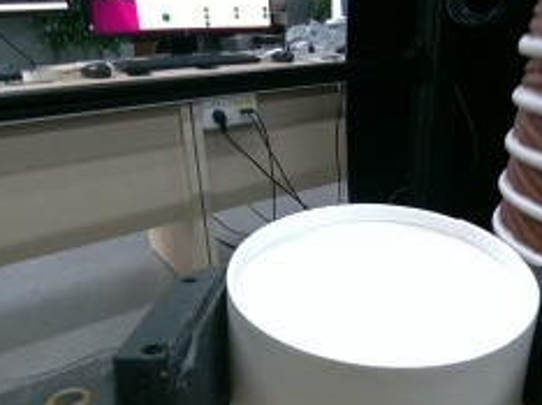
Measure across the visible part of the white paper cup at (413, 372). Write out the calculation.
Real size ≈ 4.9 cm
Edge pixels: (232, 372), (524, 372)
Size in pixels = 524 - 232 = 292 px
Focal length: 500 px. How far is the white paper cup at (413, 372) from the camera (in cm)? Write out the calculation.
Depth = focal length * real size / size in pixels = 500 * 4.9 / 292 = 8.4 cm
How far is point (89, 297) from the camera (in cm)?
178.7
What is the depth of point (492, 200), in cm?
139.4
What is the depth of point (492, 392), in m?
0.079
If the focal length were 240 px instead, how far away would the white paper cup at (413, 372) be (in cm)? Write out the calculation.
Depth = focal length * real size / size in pixels = 240 * 4.9 / 292 = 4.0 cm
